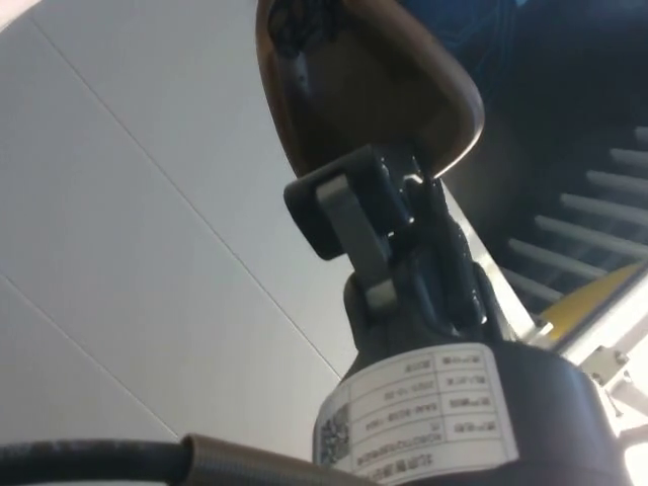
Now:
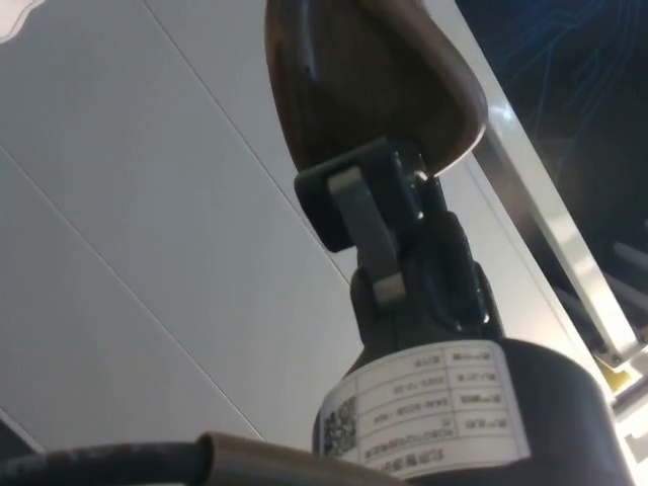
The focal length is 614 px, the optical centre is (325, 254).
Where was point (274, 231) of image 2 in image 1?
[195, 253]
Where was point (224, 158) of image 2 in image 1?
[140, 187]
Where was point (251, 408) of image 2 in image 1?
[185, 427]
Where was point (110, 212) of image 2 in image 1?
[29, 247]
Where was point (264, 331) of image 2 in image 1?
[193, 350]
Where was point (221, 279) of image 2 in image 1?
[146, 304]
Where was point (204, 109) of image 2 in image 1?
[116, 142]
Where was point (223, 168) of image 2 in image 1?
[140, 196]
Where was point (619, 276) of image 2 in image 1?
[515, 270]
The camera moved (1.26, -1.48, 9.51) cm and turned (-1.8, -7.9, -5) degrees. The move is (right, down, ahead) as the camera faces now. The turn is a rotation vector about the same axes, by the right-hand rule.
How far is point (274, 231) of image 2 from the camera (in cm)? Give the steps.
Match in image 1: (195, 253)
Lens distortion: small
Without the rotation = (195, 253) rotated by (1.8, 7.9, 5) degrees = (283, 226)
Shift in x = 283 - 274 = 9 px, too small to triangulate
Estimated depth ≈ 136.9 cm
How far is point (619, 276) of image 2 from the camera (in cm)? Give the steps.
Match in image 1: (515, 270)
Lens distortion: small
Without the rotation = (515, 270) rotated by (1.8, 7.9, 5) degrees = (611, 272)
Shift in x = 611 - 619 = -8 px, too small to triangulate
Estimated depth ≈ 299.4 cm
